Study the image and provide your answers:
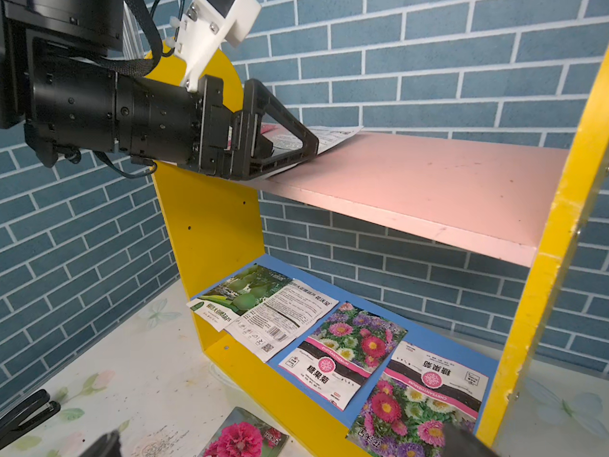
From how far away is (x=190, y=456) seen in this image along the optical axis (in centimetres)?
48.2

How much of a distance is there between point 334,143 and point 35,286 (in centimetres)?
70.1

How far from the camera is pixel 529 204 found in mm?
249

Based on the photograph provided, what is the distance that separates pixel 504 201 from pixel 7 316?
863 millimetres

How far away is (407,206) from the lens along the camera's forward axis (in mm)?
260

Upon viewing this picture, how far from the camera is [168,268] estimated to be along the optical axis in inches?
38.50

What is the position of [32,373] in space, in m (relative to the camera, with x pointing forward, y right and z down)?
(0.657, -0.620, 0.306)

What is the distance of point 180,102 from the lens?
25.4 cm

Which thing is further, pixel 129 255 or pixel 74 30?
pixel 129 255

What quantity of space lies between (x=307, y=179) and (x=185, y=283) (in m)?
0.383

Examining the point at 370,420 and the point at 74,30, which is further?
the point at 370,420

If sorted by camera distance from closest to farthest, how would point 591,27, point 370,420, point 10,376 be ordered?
point 370,420 → point 591,27 → point 10,376

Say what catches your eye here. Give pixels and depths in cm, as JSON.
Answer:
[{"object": "black clip", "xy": [22, 418], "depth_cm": 51.3}]

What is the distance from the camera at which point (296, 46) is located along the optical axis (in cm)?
66.1

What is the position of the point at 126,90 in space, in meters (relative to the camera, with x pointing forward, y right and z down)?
(0.233, -0.130, -0.093)

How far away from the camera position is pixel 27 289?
0.634 meters

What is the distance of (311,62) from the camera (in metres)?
0.659

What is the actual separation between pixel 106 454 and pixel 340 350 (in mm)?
431
